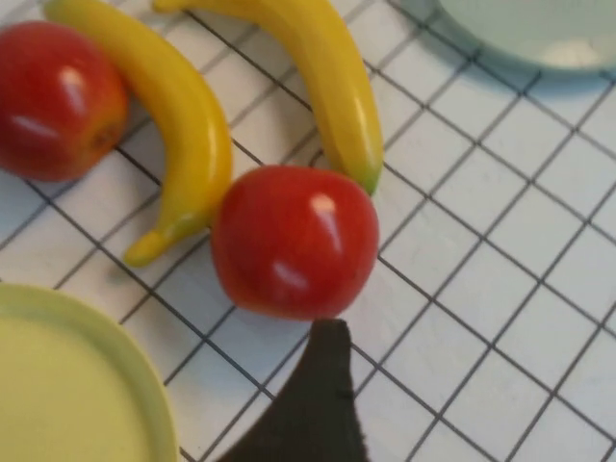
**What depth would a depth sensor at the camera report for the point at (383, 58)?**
It's roughly 0.372 m from the lens.

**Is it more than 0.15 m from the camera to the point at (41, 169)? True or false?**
true

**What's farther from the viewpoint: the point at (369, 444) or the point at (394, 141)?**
The point at (394, 141) is deeper.

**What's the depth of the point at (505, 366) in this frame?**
Around 0.304 m.

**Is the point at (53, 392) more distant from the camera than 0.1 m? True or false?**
true

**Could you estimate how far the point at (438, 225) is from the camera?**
Looks like 0.328 m.

